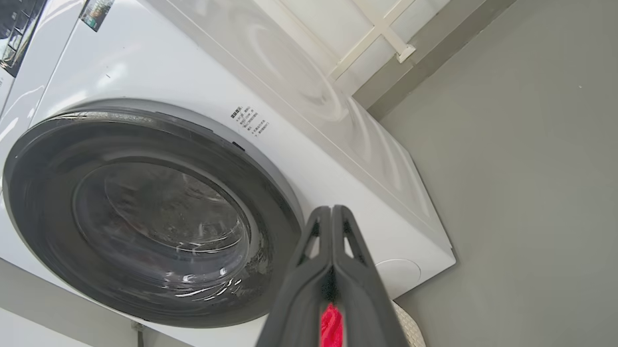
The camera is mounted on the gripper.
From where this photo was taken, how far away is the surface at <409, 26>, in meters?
about 1.327 meters
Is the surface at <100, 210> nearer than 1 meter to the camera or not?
yep
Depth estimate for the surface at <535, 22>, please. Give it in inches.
about 35.7 inches
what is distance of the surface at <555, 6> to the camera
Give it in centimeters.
about 88.0 centimeters
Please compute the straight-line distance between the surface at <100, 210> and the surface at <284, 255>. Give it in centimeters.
about 34.6 centimeters
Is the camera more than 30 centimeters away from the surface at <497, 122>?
yep
